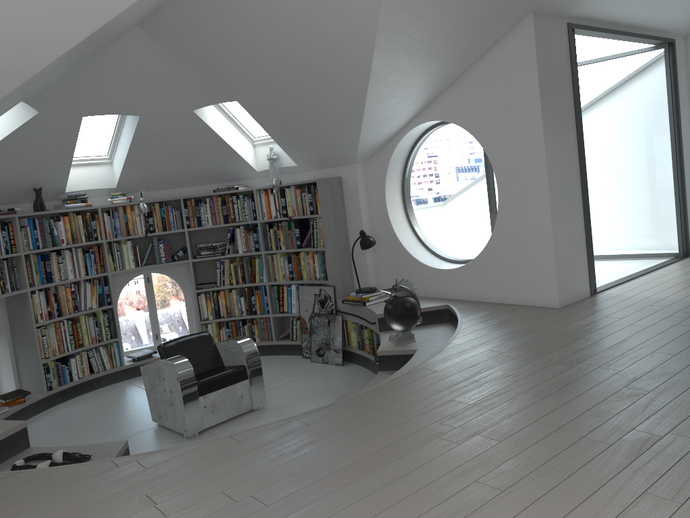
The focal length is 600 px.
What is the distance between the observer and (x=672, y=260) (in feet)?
21.5

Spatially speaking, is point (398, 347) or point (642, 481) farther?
point (398, 347)

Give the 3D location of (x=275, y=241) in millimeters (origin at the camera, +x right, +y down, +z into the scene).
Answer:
(-827, 9, 7155)

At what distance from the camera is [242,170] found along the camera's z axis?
7.31m

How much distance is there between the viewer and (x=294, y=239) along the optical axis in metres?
7.01

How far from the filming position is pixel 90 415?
5.88 metres

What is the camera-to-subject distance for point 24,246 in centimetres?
622

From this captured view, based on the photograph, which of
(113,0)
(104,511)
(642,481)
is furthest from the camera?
(113,0)

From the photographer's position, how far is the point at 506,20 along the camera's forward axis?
4825 millimetres

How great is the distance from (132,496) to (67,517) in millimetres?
261

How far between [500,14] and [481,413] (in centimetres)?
318

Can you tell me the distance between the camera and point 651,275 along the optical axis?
19.5 ft

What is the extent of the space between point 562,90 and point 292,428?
369cm

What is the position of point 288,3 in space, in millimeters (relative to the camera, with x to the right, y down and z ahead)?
(-404, -1703, 4290)

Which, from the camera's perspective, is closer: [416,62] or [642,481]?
[642,481]

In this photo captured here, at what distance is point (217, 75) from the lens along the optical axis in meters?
5.69

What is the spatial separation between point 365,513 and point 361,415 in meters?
0.98

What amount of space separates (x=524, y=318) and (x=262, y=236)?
345 centimetres

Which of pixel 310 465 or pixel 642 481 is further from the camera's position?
pixel 310 465

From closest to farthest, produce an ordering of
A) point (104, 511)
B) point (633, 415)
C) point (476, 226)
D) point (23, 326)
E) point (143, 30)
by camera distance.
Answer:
point (104, 511)
point (633, 415)
point (143, 30)
point (23, 326)
point (476, 226)

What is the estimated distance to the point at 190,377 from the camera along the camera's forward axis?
4.98 metres

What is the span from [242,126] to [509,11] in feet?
11.3

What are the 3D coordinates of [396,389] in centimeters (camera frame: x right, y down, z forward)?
(31, 88, 354)
